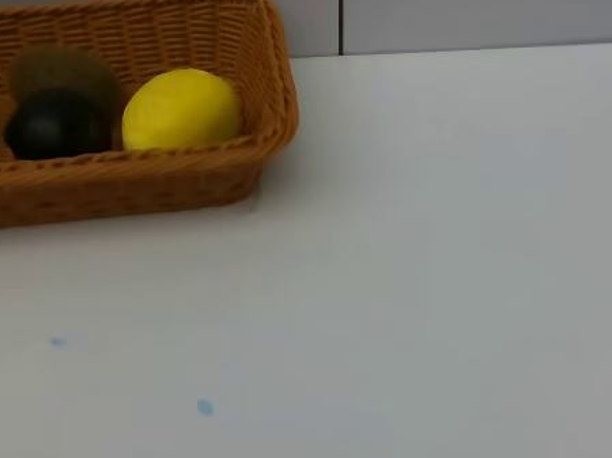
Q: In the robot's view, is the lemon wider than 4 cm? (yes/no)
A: yes
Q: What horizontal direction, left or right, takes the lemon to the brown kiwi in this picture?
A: left
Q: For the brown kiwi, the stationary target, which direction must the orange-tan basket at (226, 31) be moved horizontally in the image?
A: left
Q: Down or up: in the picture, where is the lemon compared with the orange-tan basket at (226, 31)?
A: down
